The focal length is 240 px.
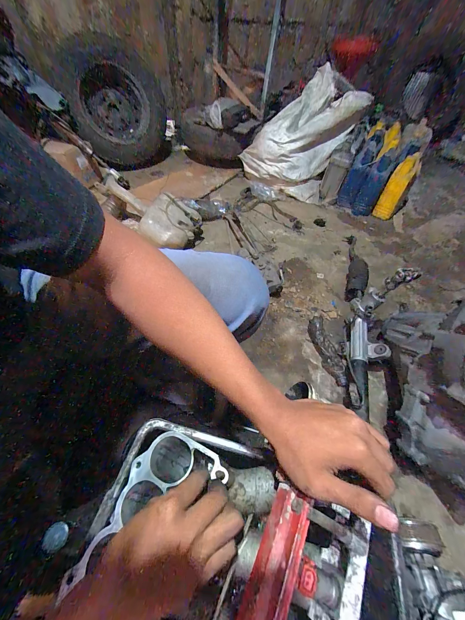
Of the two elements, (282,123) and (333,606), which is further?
(282,123)

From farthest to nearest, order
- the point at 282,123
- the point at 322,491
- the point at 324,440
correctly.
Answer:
the point at 282,123 > the point at 324,440 > the point at 322,491

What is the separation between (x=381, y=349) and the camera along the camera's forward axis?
2.252ft

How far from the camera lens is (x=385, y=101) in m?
1.29

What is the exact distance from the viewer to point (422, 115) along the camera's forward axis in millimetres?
1482

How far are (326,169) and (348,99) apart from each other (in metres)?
0.33

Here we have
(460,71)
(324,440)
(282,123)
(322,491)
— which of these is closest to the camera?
(322,491)

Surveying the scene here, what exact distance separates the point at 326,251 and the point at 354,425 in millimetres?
1026

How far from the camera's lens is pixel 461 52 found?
47.49 inches

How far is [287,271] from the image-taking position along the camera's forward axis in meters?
1.01

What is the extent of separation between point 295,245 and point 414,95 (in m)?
1.18

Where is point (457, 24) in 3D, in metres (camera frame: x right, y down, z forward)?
(1.096, -1.386, 1.147)

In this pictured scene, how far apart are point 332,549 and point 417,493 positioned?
504mm

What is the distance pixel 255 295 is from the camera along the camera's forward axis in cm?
30.3

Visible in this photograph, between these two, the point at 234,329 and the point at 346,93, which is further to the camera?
the point at 346,93

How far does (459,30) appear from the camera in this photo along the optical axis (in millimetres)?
1173

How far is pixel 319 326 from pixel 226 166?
48.61 inches

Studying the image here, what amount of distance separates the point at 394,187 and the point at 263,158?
724 mm

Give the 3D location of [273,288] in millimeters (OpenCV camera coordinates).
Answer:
(155, -82, 891)

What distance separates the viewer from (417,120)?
1.51 metres

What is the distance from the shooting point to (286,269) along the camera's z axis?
1017 mm

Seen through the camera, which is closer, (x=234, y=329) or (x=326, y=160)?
(x=234, y=329)

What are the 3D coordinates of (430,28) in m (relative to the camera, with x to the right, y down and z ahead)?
(0.868, -1.235, 1.034)
